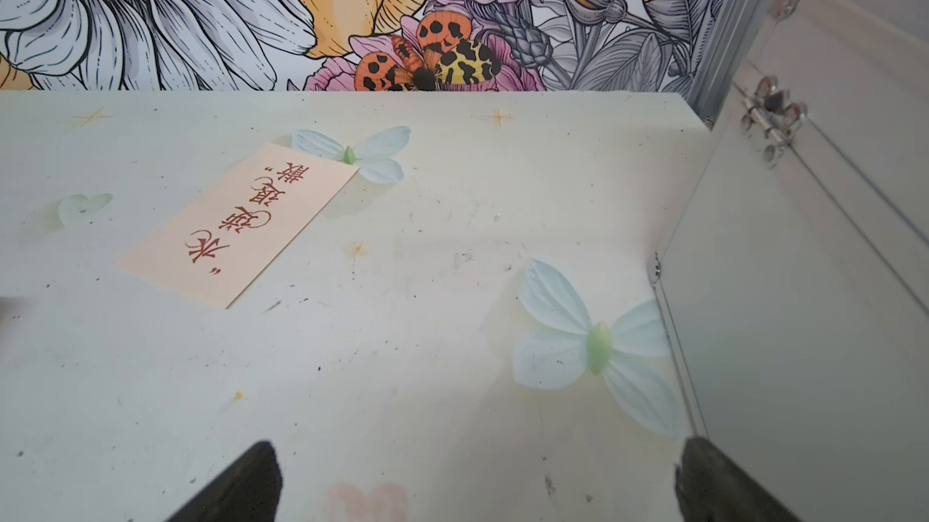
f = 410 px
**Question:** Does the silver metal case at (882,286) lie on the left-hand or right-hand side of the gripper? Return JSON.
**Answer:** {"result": "right"}

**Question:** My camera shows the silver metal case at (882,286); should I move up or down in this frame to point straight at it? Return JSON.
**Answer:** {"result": "up"}

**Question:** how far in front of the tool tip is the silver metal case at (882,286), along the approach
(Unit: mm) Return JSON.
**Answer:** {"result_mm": 25}

